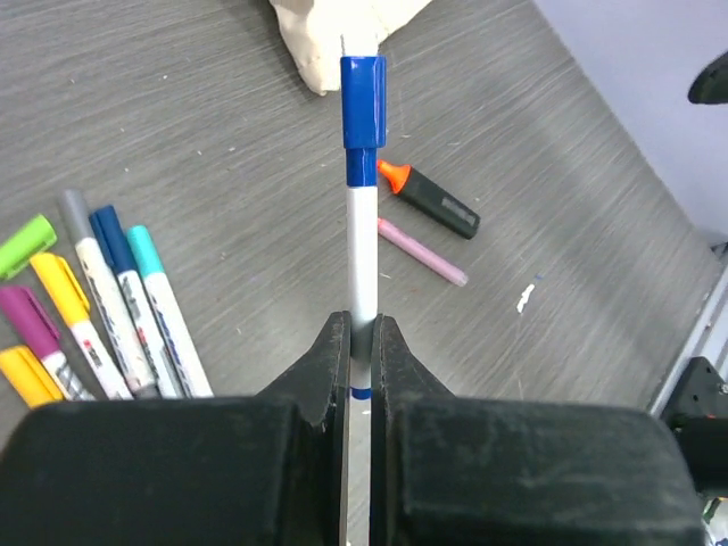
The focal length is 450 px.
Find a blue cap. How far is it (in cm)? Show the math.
Location: (138, 236)
Edges: (135, 227), (152, 273)
Apparent span = √((152 - 135)² + (273 - 227)²) = 49 px
Real span ≈ 2.8 cm
Depth = focal length · real span / apparent span = 450 · 2.8 / 49 = 25.7 cm
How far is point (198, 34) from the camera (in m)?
0.314
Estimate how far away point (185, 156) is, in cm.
28.6
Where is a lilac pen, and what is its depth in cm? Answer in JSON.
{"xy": [24, 312], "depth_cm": 21.9}
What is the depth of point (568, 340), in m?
0.380
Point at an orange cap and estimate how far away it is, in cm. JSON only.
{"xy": [398, 175], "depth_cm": 33.4}
